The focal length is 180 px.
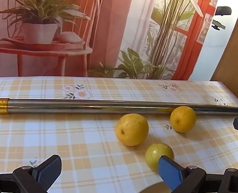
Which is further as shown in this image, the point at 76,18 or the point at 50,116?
the point at 76,18

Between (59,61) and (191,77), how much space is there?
0.641 m

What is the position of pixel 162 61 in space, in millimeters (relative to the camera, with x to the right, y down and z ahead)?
(199, -159, 803)

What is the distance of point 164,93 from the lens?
49.4cm

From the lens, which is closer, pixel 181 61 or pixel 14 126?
pixel 14 126

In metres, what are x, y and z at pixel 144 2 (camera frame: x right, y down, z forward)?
(0.101, -0.363, 0.636)

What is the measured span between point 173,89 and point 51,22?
19.24 inches

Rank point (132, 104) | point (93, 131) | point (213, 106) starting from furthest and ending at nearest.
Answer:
point (213, 106), point (132, 104), point (93, 131)

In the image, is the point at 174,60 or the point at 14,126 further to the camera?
the point at 174,60

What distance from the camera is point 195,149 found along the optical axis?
13.43 inches

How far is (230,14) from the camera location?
2.681ft

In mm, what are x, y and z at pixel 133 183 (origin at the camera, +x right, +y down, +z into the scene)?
(23, 131, 253)

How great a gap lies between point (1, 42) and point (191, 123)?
0.715 meters

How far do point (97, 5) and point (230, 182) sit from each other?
672 mm

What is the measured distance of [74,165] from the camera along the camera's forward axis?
0.839 feet

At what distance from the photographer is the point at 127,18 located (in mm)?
667

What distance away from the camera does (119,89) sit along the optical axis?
45.8 cm

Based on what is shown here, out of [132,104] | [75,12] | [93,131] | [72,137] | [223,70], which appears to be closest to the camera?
[72,137]

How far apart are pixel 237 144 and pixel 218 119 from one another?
0.088 m

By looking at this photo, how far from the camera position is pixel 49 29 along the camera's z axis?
2.044ft

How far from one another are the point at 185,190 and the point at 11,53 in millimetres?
765

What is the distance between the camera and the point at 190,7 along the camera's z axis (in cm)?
66.6

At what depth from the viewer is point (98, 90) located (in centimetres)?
43.2
